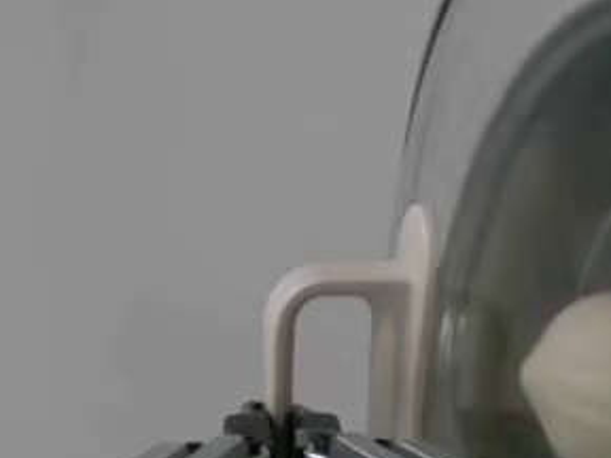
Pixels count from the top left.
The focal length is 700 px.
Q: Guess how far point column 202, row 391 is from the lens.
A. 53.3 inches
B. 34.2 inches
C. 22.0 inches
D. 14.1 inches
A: C
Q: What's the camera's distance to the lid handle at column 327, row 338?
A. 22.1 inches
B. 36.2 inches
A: A
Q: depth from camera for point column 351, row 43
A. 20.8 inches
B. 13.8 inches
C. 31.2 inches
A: A
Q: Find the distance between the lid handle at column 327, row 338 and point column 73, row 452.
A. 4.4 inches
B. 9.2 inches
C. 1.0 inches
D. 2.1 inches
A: B
